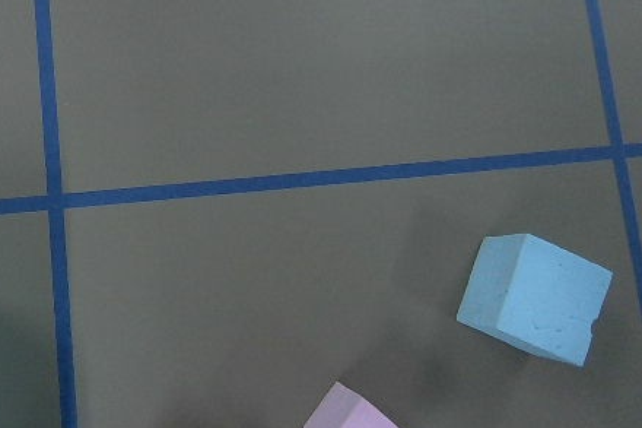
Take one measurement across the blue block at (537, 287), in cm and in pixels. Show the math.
Actual span ≈ 6.7 cm
Edges: (517, 347), (552, 245)
Span in the image = √((552 − 517)² + (347 − 245)²) = 108 px
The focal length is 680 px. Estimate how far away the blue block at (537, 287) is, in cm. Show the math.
Depth = focal length × actual span ÷ span in the image = 680 × 6.7 ÷ 108 = 42.2 cm
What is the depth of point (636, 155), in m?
0.501
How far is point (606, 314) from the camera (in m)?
0.481
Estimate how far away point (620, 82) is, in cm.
50.9
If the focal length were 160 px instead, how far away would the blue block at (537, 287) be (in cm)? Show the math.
Depth = focal length × actual span ÷ span in the image = 160 × 6.7 ÷ 108 = 9.9 cm
